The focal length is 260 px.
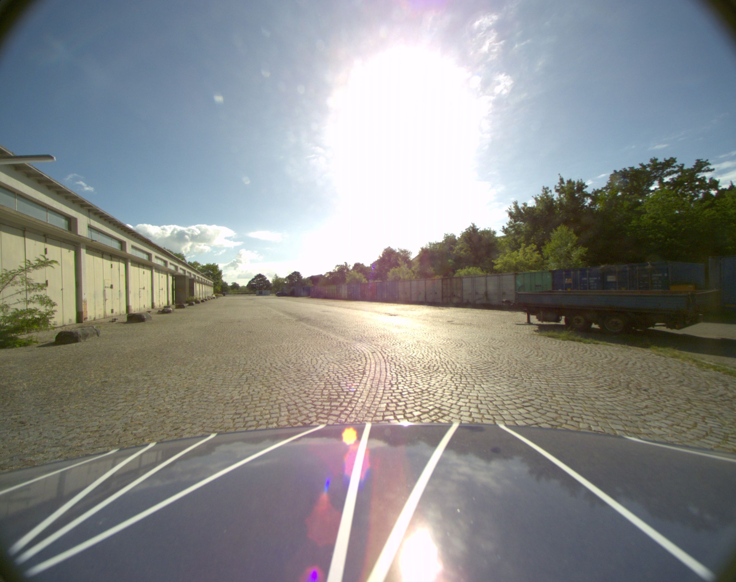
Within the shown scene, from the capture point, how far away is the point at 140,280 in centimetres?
1976

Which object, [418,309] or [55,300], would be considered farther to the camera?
[418,309]

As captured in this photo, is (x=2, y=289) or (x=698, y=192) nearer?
(x=2, y=289)

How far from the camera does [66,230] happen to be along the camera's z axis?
11.5 m

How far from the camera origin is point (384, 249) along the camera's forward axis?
235 ft

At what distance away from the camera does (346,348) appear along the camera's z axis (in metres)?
7.70

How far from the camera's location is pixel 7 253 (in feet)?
27.0

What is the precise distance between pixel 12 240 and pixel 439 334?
48.1 feet

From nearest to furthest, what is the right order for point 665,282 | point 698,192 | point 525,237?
point 665,282 → point 525,237 → point 698,192

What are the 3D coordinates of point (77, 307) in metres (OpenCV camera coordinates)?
(-13.34, 0.61, 11.80)

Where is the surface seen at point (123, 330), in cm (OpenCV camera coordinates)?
(-1030, 155, 1082)

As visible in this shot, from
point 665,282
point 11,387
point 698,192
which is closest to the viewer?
point 11,387

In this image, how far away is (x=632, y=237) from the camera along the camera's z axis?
28.6 metres

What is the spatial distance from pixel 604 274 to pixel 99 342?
73.5 feet

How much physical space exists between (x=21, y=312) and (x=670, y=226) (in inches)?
1893

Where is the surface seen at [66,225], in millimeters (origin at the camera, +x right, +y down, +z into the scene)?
(-13437, -3043, 11461)

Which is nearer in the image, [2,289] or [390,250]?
[2,289]

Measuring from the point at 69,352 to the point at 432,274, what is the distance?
53639mm

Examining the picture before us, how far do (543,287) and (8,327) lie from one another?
23.2 m

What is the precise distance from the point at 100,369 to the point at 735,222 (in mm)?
46881

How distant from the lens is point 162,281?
2607 centimetres

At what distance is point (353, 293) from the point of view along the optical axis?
43.0 meters

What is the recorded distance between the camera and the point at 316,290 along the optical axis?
60483 mm
